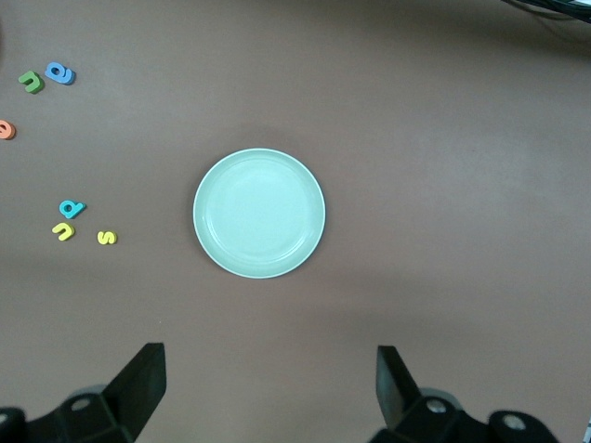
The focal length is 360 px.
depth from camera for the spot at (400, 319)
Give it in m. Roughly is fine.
0.61 metres
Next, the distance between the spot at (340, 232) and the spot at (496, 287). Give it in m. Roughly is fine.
0.30 metres
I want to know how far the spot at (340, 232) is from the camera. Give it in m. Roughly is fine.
0.58 metres
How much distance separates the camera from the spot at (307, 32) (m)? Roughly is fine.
0.54 metres
